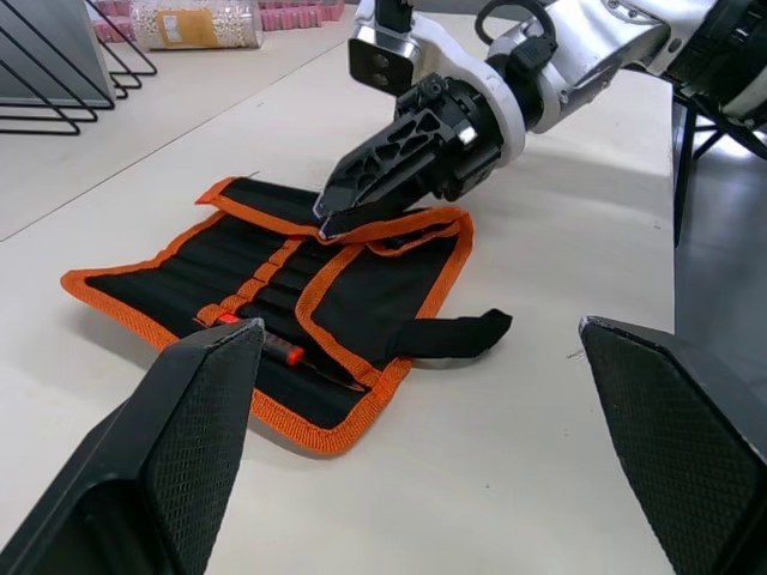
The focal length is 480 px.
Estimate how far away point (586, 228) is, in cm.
29.0
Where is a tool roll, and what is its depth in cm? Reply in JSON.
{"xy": [355, 298], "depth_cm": 24.0}
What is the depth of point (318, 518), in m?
0.162
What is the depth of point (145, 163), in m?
0.367
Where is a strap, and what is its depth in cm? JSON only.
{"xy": [464, 338], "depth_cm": 21.6}
